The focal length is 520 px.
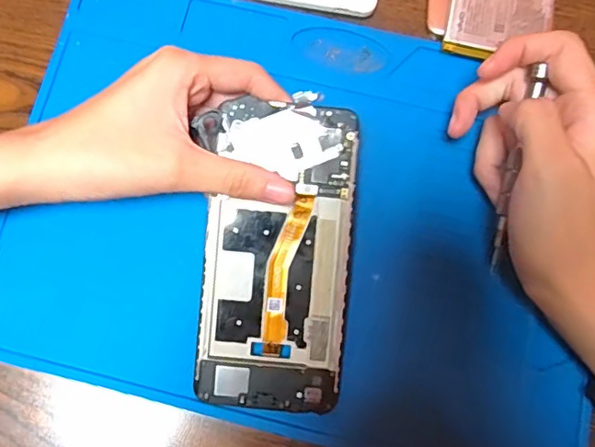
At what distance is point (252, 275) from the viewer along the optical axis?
26.2 centimetres

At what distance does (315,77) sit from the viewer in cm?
30.5

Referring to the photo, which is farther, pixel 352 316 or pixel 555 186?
pixel 352 316

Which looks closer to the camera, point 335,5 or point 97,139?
point 97,139

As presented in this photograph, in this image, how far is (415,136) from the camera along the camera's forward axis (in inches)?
11.75

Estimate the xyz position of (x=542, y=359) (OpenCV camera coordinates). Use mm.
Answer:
(123, 68, 290)

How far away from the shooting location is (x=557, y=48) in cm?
25.5

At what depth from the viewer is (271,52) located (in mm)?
304

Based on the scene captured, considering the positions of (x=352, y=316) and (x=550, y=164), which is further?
(x=352, y=316)

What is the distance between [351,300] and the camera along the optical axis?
0.286 metres

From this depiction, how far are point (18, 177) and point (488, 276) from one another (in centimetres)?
23.9

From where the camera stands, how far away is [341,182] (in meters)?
0.261

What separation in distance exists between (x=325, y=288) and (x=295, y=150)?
70 mm

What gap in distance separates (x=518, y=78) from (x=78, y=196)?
0.222m

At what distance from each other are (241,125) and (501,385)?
18.6cm

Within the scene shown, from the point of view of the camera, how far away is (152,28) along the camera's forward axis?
29.7 cm

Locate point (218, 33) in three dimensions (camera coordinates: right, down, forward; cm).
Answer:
(-4.8, -11.4, 30.1)

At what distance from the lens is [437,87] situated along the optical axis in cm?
30.4

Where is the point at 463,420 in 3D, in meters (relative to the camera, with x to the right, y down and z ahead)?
(0.081, 0.098, 0.280)

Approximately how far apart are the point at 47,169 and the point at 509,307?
241 mm
